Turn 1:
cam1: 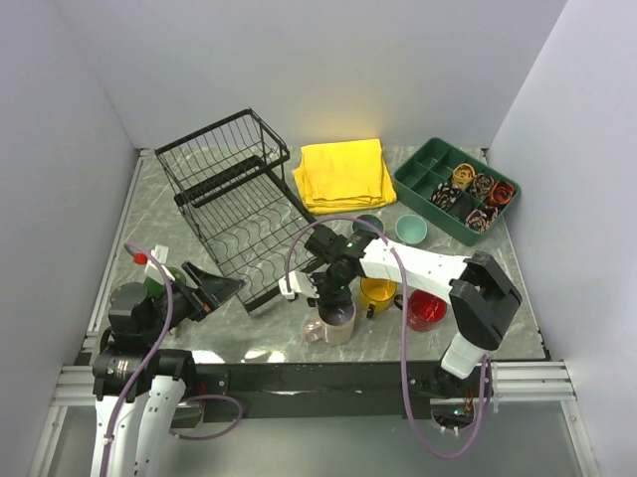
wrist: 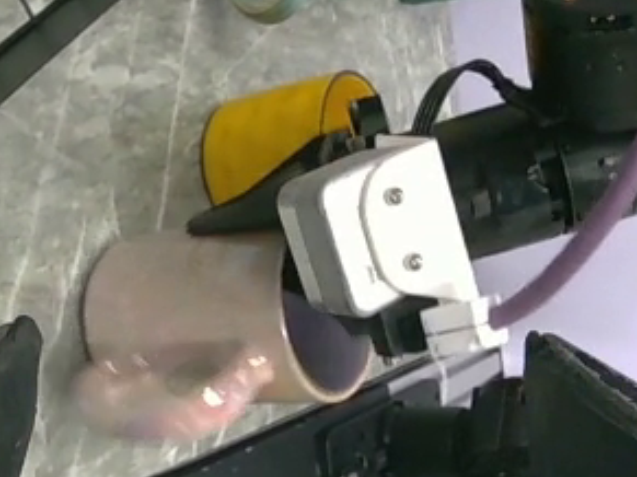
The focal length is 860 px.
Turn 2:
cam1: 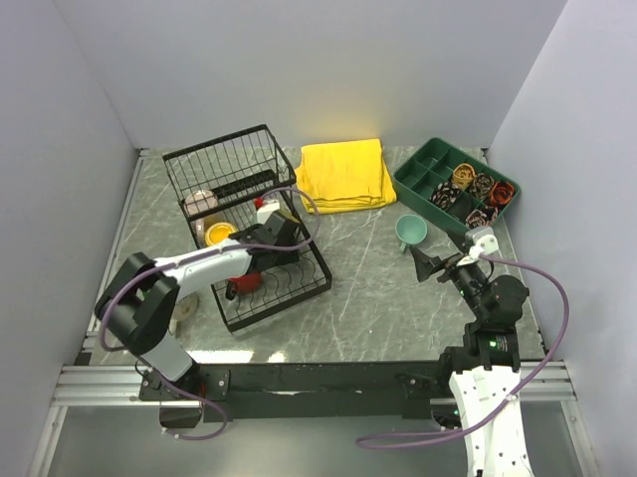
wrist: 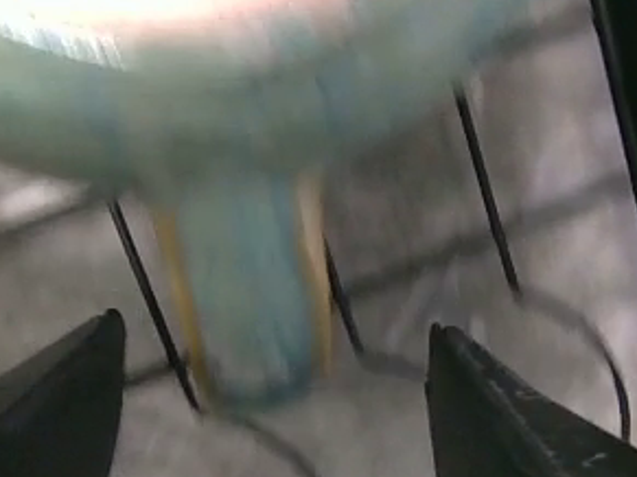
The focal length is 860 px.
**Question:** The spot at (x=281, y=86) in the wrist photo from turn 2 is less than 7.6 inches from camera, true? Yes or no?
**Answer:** yes

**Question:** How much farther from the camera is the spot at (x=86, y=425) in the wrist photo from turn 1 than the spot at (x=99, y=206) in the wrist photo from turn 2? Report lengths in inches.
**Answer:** 8.6

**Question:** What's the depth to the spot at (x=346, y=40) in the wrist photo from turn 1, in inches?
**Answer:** 26.5

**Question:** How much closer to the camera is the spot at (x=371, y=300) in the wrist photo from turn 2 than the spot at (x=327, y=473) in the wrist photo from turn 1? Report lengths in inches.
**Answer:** 14.8

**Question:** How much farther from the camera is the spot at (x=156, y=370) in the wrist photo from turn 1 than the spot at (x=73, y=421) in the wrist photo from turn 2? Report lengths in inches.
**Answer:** 10.0

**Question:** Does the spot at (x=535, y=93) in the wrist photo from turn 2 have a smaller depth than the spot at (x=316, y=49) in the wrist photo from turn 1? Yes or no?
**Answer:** yes

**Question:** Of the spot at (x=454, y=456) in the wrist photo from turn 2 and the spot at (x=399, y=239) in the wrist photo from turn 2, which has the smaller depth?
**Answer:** spot at (x=454, y=456) in the wrist photo from turn 2

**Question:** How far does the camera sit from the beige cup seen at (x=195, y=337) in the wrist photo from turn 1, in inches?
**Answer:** 14.1

